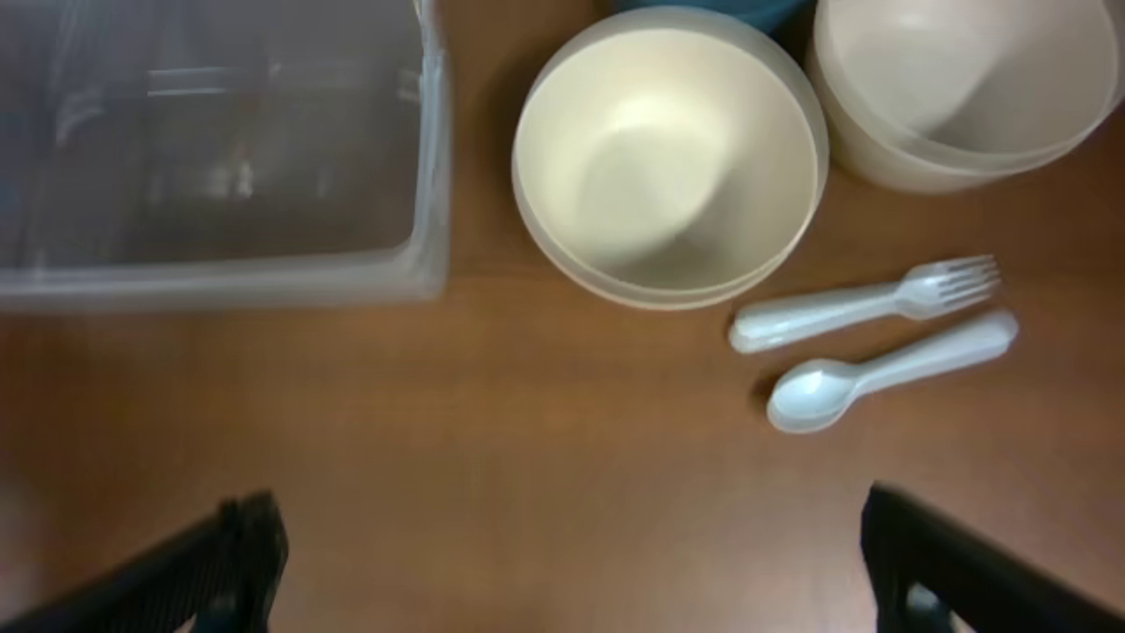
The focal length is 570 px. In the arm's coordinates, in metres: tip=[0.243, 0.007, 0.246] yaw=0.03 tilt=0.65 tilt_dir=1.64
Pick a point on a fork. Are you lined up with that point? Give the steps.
Fork: at (951, 283)
Where the gripper would land if lowered vertically: (569, 463)
Error right in the image ≈ 0.242 m
Error up in the image ≈ 0.112 m
Image right, in the arm's axes = (cos(yaw), sin(yaw)) = (cos(0.03), sin(0.03)) = (1.000, 0.030)
Image up, in the arm's axes = (-sin(yaw), cos(yaw)) = (-0.030, 1.000)
Move = error right * image right + error up * image up = 0.242 * (1.000, 0.030) + 0.112 * (-0.030, 1.000) = (0.239, 0.119) m
Goal = tip + move = (0.243, 0.007) + (0.239, 0.119) = (0.482, 0.126) m
Length of the move = sqrt(0.239^2 + 0.119^2) = 0.267 m
Lined up (within 0.02 m)? 0.267 >= 0.02, so no
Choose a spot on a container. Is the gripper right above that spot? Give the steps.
Container: at (224, 125)
Where the gripper would land if lowered vertically: (569, 463)
Error right in the image ≈ -0.246 m
Error up in the image ≈ 0.230 m
Image right, in the arm's axes = (cos(yaw), sin(yaw)) = (cos(0.03), sin(0.03)) = (1.000, 0.030)
Image up, in the arm's axes = (-sin(yaw), cos(yaw)) = (-0.030, 1.000)
Move = error right * image right + error up * image up = -0.246 * (1.000, 0.030) + 0.230 * (-0.030, 1.000) = (-0.253, 0.223) m
Goal = tip + move = (0.243, 0.007) + (-0.253, 0.223) = (-0.010, 0.230) m
Length of the move = sqrt((-0.253)^2 + 0.223^2) = 0.337 m
Lined up (within 0.02 m)? 0.337 >= 0.02, so no
